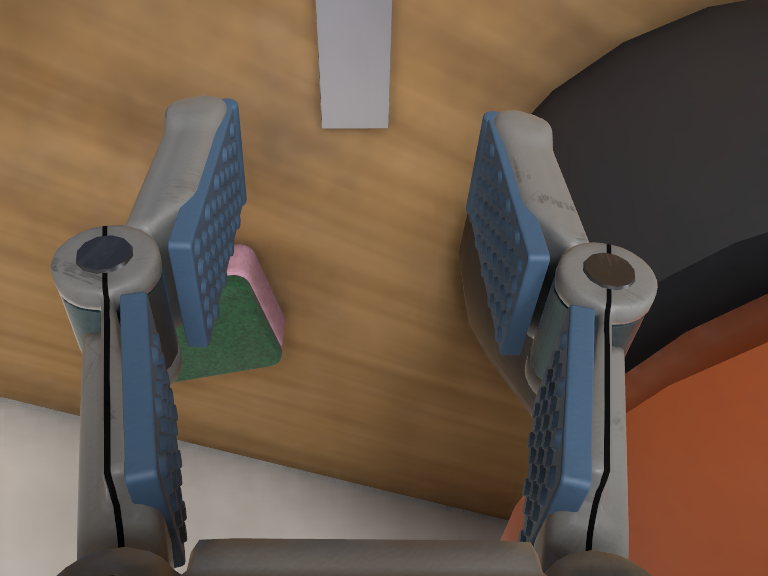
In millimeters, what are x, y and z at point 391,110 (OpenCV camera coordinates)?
(3, -79, 308)

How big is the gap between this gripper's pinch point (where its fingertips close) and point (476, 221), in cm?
2.5

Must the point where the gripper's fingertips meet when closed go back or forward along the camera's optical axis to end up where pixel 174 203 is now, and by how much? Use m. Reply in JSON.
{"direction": "back", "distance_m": 0.026}

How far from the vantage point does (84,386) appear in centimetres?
9.3

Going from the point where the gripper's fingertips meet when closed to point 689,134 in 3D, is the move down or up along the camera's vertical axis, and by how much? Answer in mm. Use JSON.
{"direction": "up", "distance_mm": 38}

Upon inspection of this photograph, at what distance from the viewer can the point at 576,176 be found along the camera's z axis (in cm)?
27.9

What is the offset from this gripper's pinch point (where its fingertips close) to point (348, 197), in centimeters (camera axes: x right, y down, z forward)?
(-1.3, -2.6, 20.5)

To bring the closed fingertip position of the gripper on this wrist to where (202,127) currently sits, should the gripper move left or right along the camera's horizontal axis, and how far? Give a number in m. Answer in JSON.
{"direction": "left", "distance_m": 0.028}

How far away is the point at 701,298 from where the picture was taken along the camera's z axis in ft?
0.831

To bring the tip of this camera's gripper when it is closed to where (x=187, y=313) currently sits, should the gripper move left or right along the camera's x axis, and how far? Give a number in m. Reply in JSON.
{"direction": "left", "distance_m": 0.027}

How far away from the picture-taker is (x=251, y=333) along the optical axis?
35.9 cm

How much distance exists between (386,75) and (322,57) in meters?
0.028

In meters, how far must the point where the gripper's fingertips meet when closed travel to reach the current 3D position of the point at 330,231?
0.221

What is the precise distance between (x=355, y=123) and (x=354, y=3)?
0.175ft

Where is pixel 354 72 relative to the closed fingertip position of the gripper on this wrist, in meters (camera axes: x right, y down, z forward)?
(-0.008, -0.072, 0.156)

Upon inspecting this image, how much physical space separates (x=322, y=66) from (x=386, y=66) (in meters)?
0.027

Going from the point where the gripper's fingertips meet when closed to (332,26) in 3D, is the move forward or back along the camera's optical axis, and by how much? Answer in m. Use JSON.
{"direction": "forward", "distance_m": 0.142}

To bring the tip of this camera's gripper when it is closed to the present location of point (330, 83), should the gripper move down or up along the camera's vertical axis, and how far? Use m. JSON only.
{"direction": "up", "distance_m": 0.069}

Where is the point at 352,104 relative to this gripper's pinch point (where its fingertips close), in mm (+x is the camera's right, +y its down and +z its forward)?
(-9, -62, 167)

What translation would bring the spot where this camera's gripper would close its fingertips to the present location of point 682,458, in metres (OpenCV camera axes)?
(0.080, 0.061, 0.038)
